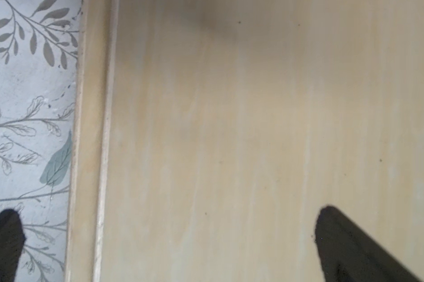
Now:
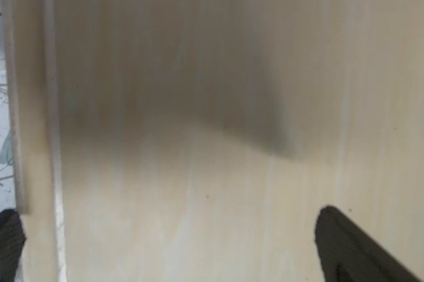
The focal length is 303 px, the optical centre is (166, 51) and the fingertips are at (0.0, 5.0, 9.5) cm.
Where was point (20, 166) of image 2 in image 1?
[75, 179]
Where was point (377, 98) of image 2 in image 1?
[332, 152]
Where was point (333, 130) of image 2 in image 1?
[298, 172]
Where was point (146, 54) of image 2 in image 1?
[168, 106]
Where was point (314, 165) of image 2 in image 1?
[284, 197]
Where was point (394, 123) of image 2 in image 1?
[346, 172]
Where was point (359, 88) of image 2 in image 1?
[318, 143]
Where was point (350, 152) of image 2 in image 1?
[311, 190]
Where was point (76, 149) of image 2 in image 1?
[117, 169]
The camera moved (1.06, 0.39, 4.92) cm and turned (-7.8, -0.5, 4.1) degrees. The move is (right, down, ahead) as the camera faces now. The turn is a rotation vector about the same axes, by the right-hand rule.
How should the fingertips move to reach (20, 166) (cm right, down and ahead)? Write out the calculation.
Same point in image 1: (75, 179)
Lens distortion: small
With the camera's turn undone = (75, 179) rotated by (7.8, 0.5, -4.1) degrees = (90, 138)
Disparity in x = 90 - 20 = 70 px
Pixels from centre = 90 - 166 = -76 px
Depth = (focal length * move right - pixels from centre * move ahead) / disparity = (303 * 1.06 - (-76) * 4.92) / 70 = (321.18 - (-373.92)) / 70 = 695.1 / 70 = 9.9 cm
Right of the camera ~ -4.8 cm
Down from the camera ~ 3.5 cm
Offset = (right, down, depth) - fingertips = (-4.8, 3.5, 9.9) - (0.0, 5.0, 9.5) = (-4.8, -1.5, 0.4) cm
Between the fingers? maybe
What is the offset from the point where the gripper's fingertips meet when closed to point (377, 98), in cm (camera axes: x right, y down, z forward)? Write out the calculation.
Same point in image 1: (332, 152)
Lens distortion: small
With the camera's turn undone = (332, 152) rotated by (7.8, 0.5, -4.1) degrees = (335, 97)
Disparity in x = 335 - 377 = -42 px
Pixels from centre = 335 - 166 = 169 px
Depth = (focal length * move right - pixels from centre * move ahead) / disparity = (303 * 1.06 - 169 * 4.92) / (-42) = (321.18 - 831.48) / (-42) = -510.3 / (-42) = 12.2 cm
Right of the camera ~ 8.5 cm
Down from the camera ~ 1.7 cm
Offset = (right, down, depth) - fingertips = (8.5, 1.7, 12.2) - (0.0, 5.0, 9.5) = (8.5, -3.3, 2.7) cm
Between the fingers? no
